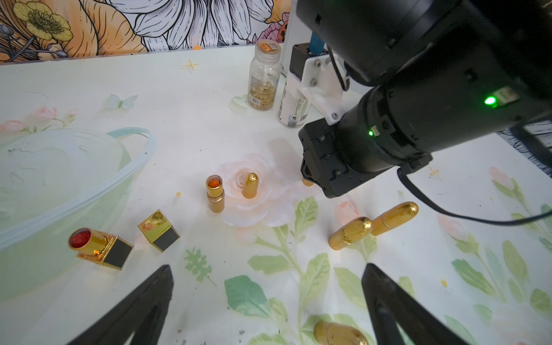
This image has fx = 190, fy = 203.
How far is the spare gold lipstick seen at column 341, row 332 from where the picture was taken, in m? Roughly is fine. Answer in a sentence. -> The camera is 0.15 m from the spare gold lipstick seen at column 341, row 332.
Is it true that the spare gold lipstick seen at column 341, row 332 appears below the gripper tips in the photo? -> Yes.
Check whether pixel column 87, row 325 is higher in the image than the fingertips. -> No.
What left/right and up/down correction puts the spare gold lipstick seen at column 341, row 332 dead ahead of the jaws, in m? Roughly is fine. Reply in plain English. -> 0.06 m right and 0.09 m down to line up with the spare gold lipstick seen at column 341, row 332.
